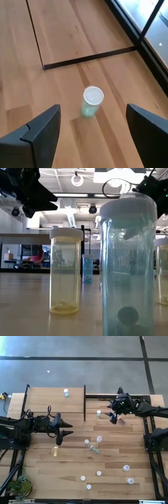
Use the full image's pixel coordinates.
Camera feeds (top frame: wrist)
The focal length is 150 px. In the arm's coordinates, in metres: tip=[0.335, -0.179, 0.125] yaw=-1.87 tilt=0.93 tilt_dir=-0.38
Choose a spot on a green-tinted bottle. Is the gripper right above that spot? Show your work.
Green-tinted bottle: pixel (91, 101)
Going straight down, the gripper lands at: (79, 145)
Error right in the picture ≈ 0.009 m
Error up in the picture ≈ 0.040 m
Picture right, in the arm's axes = (cos(yaw), sin(yaw)) = (cos(-1.87), sin(-1.87)) = (-0.295, -0.956)
Picture up, in the arm's axes = (-sin(yaw), cos(yaw)) = (0.956, -0.295)
Move = error right · picture right + error up · picture up = 0.009 · (-0.295, -0.956) + 0.040 · (0.956, -0.295) = (0.036, -0.020) m
New position = tip + move = (0.335, -0.179) + (0.036, -0.020) = (0.371, -0.199) m
Length of the move = √(0.036² + (-0.020)²) = 0.041 m
Lined up (within 0.02 m)? 0.041 ≥ 0.02, so no
